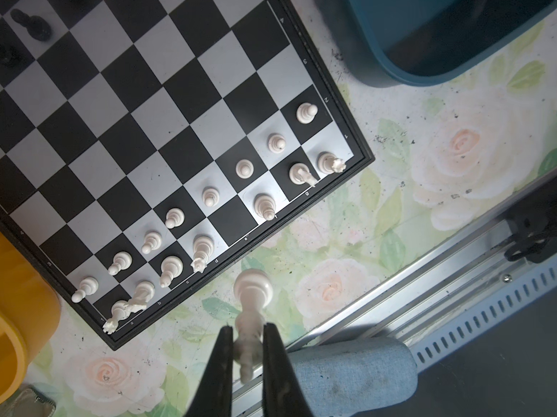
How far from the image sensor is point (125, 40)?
0.181 meters

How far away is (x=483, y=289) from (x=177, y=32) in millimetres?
412

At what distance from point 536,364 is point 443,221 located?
0.771 feet

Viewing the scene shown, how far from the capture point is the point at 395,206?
0.913 ft

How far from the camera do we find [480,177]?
28.8 cm

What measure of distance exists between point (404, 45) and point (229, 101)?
0.562 ft

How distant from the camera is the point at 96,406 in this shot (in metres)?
0.269

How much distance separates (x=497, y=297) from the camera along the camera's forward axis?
0.326 metres

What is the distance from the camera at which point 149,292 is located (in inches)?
8.64

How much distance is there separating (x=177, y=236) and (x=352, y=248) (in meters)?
0.186

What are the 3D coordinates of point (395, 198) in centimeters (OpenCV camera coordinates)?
(12.2, -1.0, 27.6)

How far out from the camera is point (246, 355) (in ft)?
0.246

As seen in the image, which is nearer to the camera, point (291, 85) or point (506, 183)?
point (291, 85)

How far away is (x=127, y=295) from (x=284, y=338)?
17.9cm

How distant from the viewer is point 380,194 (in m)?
0.272

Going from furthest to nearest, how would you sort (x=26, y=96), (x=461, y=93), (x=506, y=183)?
(x=506, y=183)
(x=461, y=93)
(x=26, y=96)

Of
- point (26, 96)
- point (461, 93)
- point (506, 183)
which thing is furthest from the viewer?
point (506, 183)

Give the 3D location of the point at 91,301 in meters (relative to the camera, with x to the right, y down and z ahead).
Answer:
(-0.186, 0.087, 0.221)

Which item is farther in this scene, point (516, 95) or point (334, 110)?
point (516, 95)

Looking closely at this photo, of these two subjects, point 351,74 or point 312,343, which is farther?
point 312,343

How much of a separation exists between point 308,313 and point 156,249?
0.182 meters

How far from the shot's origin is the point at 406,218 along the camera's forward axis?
284 mm

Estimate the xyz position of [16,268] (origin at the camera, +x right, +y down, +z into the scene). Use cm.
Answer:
(-23.8, 5.2, 19.3)
